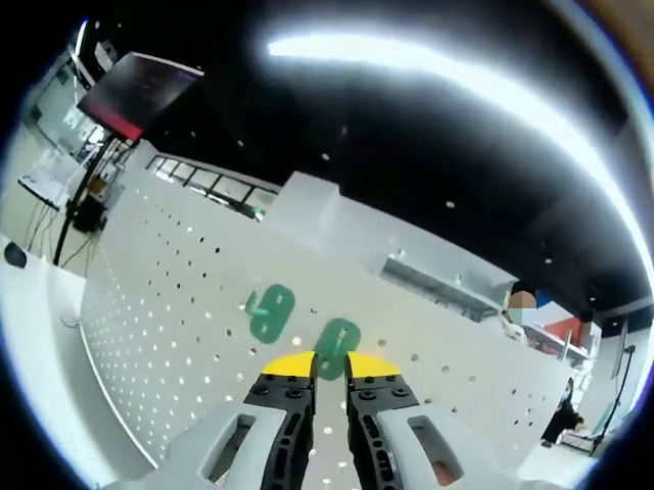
### Give the depth of the plate seen at (184, 307) relative to the camera.
16 cm.

### Give the depth of the spot at (342, 184) relative to the camera.
288 cm.

### Give the depth of the spot at (457, 285) relative to the camera.
194 cm.

### Give the depth of the spot at (415, 95) relative to the camera.
132 cm.

